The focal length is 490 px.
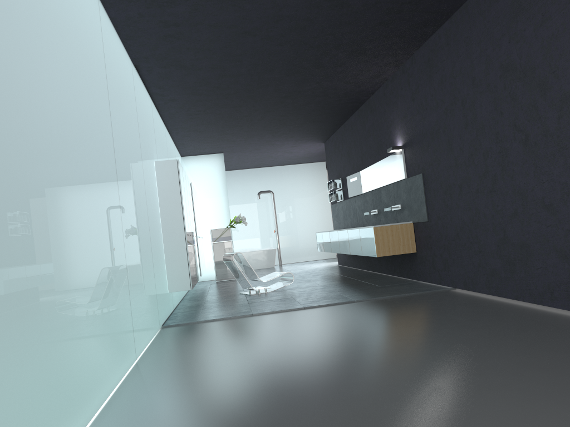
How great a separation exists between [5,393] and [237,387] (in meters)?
1.88

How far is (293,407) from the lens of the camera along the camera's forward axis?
318cm

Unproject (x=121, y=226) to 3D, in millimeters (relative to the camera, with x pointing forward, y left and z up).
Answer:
(5040, 1668, -18)

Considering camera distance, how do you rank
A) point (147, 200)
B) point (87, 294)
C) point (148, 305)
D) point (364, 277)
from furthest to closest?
point (364, 277) → point (147, 200) → point (148, 305) → point (87, 294)

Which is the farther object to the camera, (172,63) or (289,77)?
(289,77)

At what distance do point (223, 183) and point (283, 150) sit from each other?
7.62ft

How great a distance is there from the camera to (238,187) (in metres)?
18.7

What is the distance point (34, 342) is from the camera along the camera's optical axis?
2.54 metres

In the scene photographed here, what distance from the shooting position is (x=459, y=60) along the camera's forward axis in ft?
21.7

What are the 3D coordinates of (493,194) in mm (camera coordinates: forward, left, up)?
(6137, -2592, 373)

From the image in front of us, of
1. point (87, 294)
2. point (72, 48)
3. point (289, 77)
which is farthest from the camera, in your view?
point (289, 77)

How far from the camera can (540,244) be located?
532 cm

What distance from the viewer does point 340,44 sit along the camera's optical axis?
23.7 ft

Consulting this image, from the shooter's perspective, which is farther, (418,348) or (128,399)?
(418,348)

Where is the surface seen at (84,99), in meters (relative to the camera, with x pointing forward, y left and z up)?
(4.10, 1.67, 1.04)

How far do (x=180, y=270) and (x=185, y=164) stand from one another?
23.2 feet

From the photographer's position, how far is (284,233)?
18.9 meters

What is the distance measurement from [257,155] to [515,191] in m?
11.3

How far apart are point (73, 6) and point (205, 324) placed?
430cm

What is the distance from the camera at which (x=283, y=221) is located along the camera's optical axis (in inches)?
744

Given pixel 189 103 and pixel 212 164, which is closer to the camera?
pixel 189 103

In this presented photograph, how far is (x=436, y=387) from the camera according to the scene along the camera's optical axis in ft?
10.7

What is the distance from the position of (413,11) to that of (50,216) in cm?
533
